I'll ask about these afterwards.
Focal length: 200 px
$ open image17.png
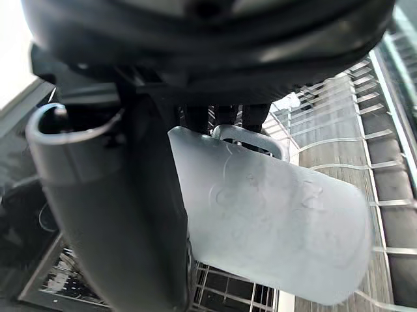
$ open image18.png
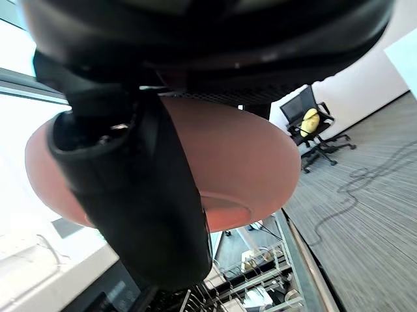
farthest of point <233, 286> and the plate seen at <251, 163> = point <233, 286>
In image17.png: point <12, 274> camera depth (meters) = 0.204
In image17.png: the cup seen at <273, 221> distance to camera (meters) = 0.088
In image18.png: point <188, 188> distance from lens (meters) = 0.061
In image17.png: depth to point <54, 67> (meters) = 0.048
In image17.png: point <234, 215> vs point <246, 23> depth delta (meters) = 0.046
